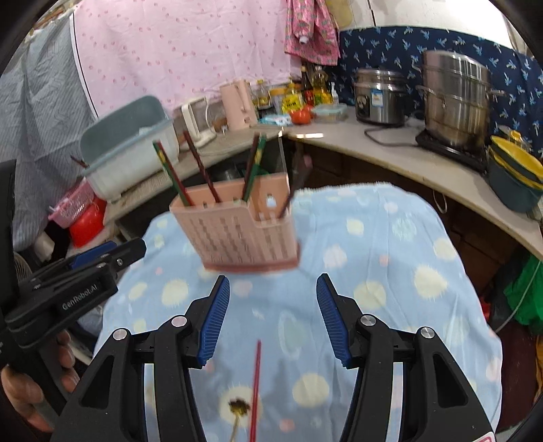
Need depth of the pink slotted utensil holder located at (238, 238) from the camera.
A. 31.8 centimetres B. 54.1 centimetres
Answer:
A. 31.8 centimetres
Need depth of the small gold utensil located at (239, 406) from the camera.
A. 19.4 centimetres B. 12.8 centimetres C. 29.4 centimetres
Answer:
A. 19.4 centimetres
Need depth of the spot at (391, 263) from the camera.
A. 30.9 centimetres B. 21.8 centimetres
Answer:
A. 30.9 centimetres
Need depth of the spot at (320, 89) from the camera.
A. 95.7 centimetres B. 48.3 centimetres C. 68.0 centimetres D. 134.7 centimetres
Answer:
A. 95.7 centimetres
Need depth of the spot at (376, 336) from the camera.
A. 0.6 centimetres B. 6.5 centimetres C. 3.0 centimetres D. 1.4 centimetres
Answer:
B. 6.5 centimetres
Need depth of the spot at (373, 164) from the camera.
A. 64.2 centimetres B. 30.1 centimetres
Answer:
A. 64.2 centimetres
